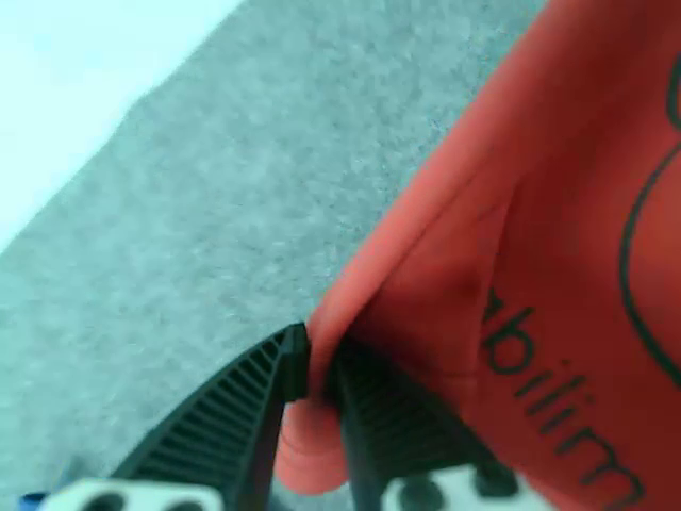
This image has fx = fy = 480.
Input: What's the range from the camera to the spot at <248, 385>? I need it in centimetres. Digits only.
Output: 10.5
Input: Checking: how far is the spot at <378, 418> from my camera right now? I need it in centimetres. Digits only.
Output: 9.5
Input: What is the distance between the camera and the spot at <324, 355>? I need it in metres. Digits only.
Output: 0.129
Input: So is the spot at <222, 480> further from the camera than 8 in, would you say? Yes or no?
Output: no
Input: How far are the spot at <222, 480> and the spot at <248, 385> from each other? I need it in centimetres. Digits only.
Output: 2.6
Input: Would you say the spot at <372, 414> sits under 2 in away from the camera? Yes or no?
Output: no
